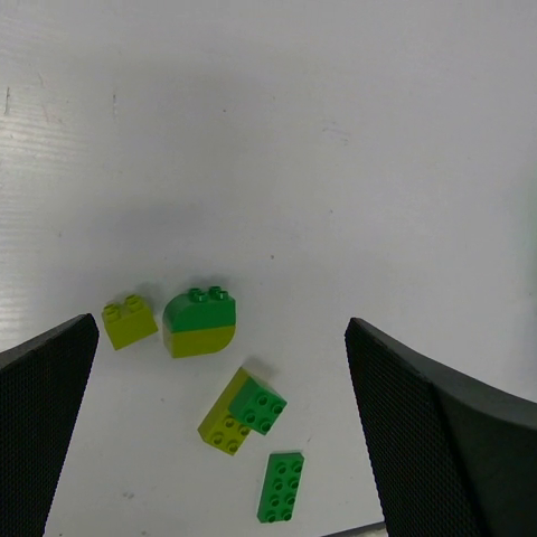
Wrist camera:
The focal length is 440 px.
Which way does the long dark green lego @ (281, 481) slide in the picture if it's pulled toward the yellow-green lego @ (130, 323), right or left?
Left.
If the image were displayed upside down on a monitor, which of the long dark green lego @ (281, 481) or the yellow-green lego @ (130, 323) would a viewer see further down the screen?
The yellow-green lego.
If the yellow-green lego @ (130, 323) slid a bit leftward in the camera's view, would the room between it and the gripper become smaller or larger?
Larger.
